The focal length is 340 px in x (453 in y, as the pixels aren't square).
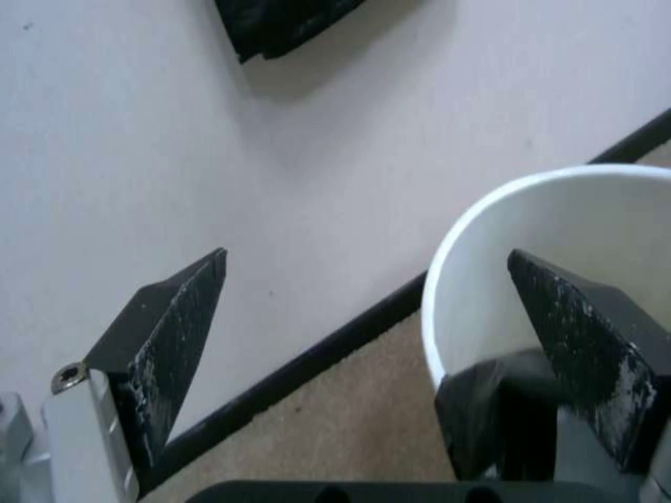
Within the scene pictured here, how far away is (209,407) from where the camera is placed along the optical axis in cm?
56.3

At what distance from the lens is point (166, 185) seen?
380mm

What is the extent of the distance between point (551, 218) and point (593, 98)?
14.89 inches

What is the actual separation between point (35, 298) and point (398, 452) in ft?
1.568

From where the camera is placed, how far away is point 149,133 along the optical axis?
0.351 m

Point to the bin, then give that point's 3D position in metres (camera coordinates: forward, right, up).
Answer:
[560, 223], at (0.305, 0.204, 0.021)

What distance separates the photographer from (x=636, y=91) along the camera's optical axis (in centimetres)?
58.1

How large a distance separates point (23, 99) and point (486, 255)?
427mm

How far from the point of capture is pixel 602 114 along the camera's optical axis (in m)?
0.577

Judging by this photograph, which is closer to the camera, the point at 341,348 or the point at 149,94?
the point at 149,94

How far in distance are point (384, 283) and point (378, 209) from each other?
11.7 centimetres

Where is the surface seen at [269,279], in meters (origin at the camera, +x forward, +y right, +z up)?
(0.492, -0.094, -0.027)

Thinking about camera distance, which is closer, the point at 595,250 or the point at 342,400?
the point at 595,250

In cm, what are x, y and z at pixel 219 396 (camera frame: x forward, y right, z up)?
(56.1, -18.9, -17.5)

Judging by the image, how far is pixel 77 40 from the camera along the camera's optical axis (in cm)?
29.8

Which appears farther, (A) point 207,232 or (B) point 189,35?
(A) point 207,232

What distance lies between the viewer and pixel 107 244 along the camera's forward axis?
0.385m

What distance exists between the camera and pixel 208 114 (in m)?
0.365
